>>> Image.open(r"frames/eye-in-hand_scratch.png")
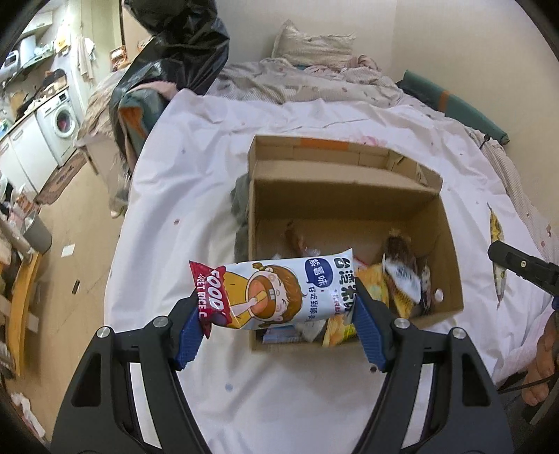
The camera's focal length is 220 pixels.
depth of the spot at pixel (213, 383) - 20.6 centimetres
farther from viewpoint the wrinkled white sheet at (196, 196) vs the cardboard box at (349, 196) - the wrinkled white sheet
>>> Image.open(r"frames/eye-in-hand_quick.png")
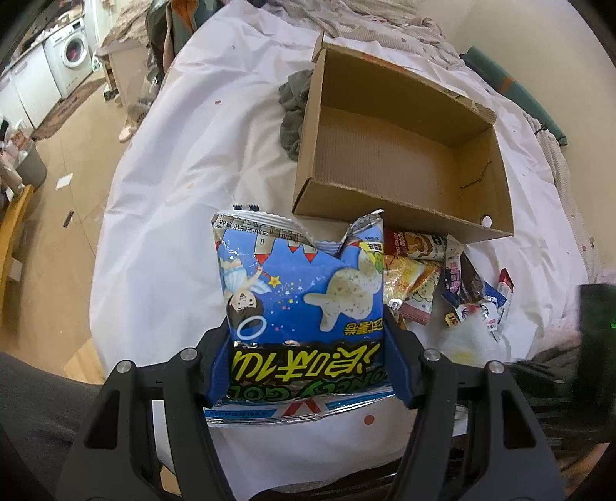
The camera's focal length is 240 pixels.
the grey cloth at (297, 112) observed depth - 31.0 centimetres
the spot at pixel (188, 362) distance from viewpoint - 6.6 centimetres
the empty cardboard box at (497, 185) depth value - 25.6 centimetres
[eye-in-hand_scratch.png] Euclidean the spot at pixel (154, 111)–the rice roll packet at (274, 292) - 49.8 centimetres
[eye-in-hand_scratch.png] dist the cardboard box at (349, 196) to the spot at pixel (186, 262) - 26.0 centimetres
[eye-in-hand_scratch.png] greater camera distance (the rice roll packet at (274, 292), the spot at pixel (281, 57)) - the spot at pixel (281, 57)
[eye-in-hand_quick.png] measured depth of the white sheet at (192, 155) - 27.1 centimetres
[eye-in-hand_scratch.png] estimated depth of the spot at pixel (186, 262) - 31.1 centimetres
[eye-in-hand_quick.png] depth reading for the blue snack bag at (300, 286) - 8.8 centimetres
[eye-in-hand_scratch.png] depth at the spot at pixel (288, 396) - 20.4 centimetres
